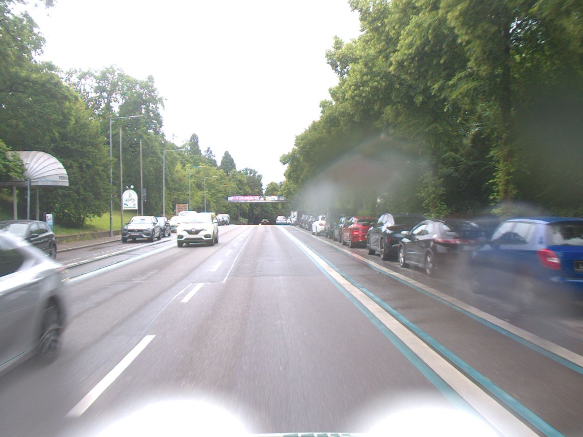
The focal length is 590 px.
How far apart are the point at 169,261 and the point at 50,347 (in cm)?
1362

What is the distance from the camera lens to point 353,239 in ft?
90.0

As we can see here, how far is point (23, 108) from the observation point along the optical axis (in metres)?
33.4

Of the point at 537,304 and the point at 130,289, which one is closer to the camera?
the point at 537,304

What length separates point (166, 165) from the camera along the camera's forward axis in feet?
253

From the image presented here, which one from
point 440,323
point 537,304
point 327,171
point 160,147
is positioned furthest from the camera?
point 160,147

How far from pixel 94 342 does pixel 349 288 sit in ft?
20.6

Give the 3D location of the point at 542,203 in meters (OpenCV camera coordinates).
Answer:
(11.84, -0.68, 27.57)

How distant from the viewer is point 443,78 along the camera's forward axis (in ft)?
63.4

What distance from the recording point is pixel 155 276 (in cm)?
1533

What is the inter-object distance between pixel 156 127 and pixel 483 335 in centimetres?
7559

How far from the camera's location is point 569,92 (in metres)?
20.4

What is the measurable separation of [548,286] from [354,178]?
40866 millimetres

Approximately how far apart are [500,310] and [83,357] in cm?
647

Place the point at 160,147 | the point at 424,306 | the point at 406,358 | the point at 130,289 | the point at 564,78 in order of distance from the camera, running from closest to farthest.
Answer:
the point at 406,358
the point at 424,306
the point at 130,289
the point at 564,78
the point at 160,147

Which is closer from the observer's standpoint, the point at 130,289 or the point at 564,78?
the point at 130,289

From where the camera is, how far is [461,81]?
1849 centimetres

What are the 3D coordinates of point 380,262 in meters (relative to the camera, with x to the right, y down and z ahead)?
(2.87, 1.33, 18.79)

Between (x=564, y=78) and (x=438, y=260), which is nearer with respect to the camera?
(x=438, y=260)

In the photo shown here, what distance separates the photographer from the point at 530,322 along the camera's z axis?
8.44 metres

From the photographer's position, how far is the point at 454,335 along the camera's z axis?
24.7 feet

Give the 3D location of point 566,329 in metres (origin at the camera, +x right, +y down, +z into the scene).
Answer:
(3.79, 1.45, 8.07)

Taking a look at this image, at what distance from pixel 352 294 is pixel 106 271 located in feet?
28.3
